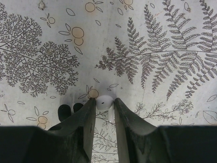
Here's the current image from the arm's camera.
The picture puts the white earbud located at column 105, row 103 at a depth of 0.148 meters.
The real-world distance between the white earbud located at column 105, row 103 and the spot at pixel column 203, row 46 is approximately 0.111 meters.
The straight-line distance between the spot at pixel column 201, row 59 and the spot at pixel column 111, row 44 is 0.092 meters.
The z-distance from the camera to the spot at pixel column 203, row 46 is 0.145 meters.
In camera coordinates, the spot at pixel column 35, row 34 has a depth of 0.130 meters.
